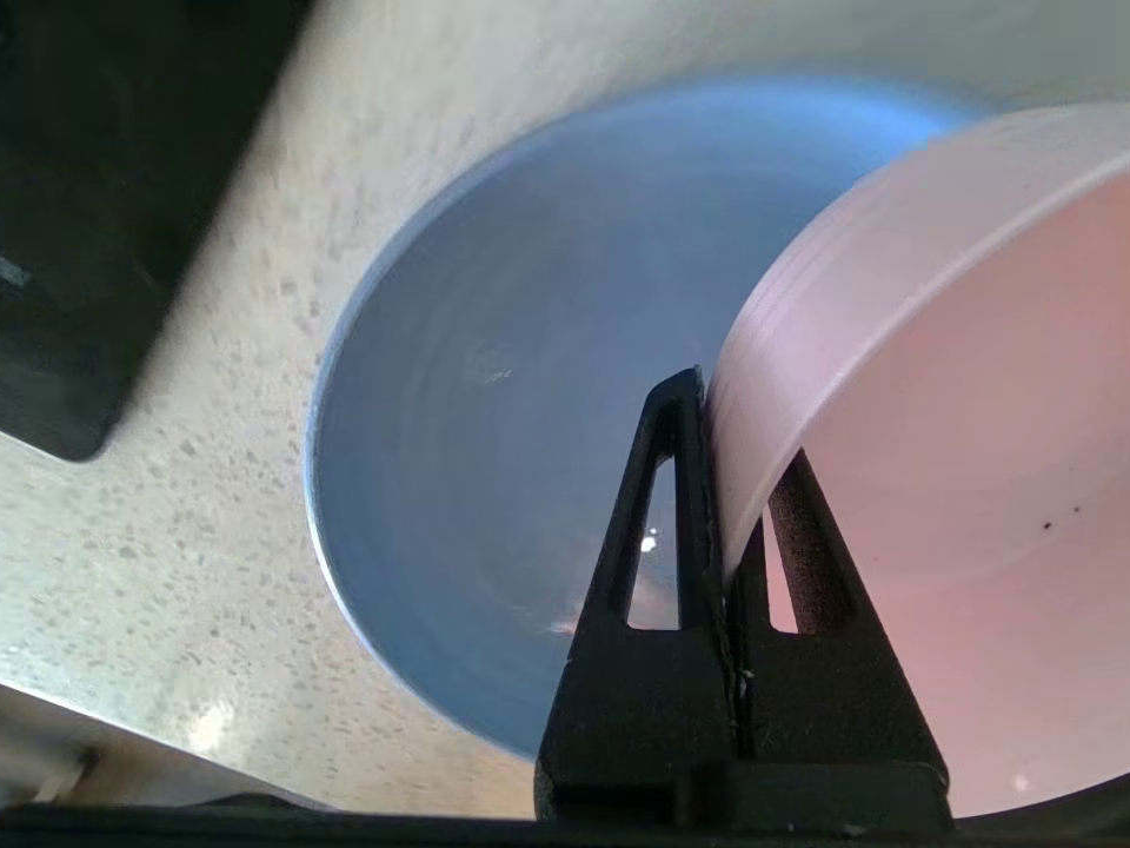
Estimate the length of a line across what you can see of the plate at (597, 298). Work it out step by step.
Real span ≈ 16.8 cm
Endpoints: (363, 642), (744, 84)
Span in the image = √((744 − 363)² + (642 − 84)²) = 676 px
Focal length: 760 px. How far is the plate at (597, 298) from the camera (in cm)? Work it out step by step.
Depth = focal length × real span / span in the image = 760 × 16.8 / 676 = 18.9 cm
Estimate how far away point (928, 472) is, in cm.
15.6
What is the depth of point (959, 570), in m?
0.165
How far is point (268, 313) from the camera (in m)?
0.186
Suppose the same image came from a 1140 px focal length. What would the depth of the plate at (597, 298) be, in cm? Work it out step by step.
Depth = focal length × real span / span in the image = 1140 × 16.8 / 676 = 28.3 cm
